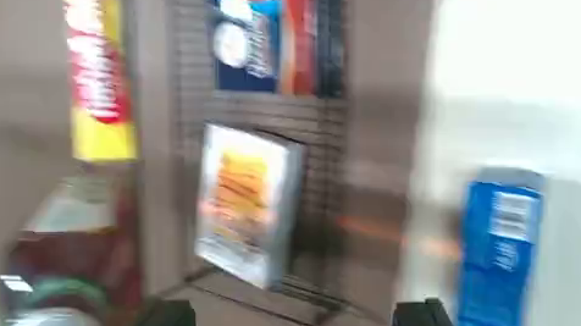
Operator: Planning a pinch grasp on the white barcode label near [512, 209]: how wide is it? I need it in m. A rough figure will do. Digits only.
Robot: 0.03
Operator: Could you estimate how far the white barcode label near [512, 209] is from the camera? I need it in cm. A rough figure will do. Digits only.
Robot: 35
